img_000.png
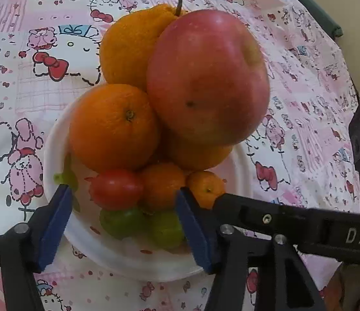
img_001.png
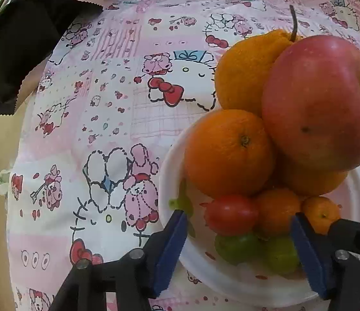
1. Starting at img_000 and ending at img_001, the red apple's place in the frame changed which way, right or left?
right
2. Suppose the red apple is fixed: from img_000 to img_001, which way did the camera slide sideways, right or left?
left
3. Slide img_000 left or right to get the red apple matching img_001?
right
